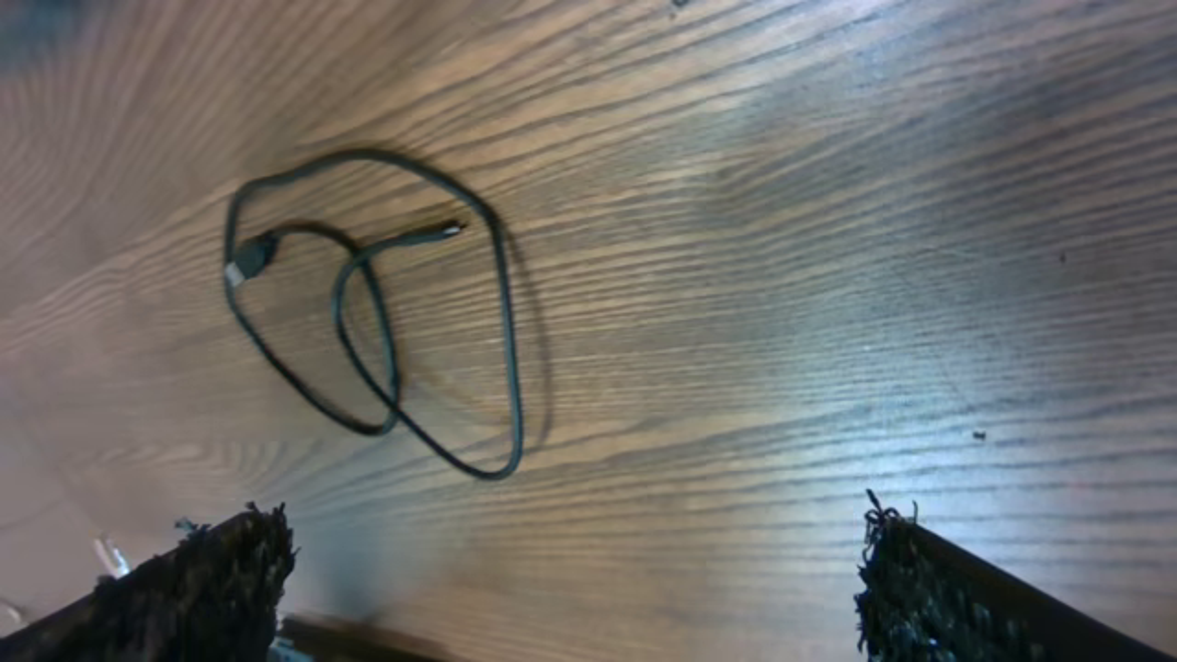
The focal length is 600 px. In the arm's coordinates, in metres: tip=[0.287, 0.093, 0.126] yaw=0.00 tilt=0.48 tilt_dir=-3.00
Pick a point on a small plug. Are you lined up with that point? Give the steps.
Small plug: at (254, 251)
Going straight down, the gripper lands at: (769, 264)
Offset right in the picture ≈ -0.270 m
Offset up in the picture ≈ -0.041 m, ignoring height (the point only appears above the landing spot because of the viewpoint)
Picture right, in the arm's axes = (cos(yaw), sin(yaw)) = (cos(0.00), sin(0.00)) = (1.000, 0.000)
Picture up, in the arm's axes = (-sin(yaw), cos(yaw)) = (0.000, 1.000)
Move = offset right × picture right + offset up × picture up = -0.270 × (1.000, 0.000) + (-0.041) × (0.000, 1.000) = (-0.270, -0.041) m
Target = tip + move = (0.287, 0.093) + (-0.270, -0.041) = (0.017, 0.052) m
Length of the move = √((-0.270)² + (-0.041)²) = 0.273 m
Lined up (within 0.02 m)? 0.273 ≥ 0.02, so no
